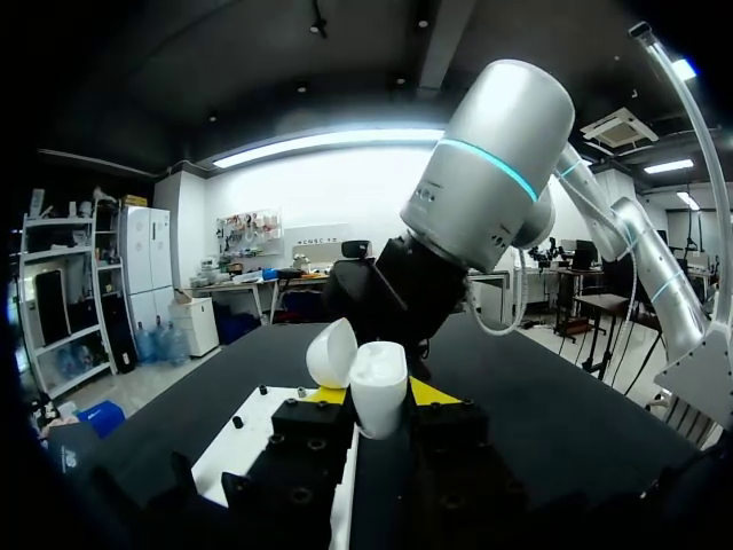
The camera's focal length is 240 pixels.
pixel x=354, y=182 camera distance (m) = 3.00
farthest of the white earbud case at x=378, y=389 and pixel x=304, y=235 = pixel x=304, y=235
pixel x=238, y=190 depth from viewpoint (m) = 2.95
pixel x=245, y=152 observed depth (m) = 2.40
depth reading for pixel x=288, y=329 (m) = 0.63
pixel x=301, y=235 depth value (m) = 3.02
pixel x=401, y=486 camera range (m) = 0.15
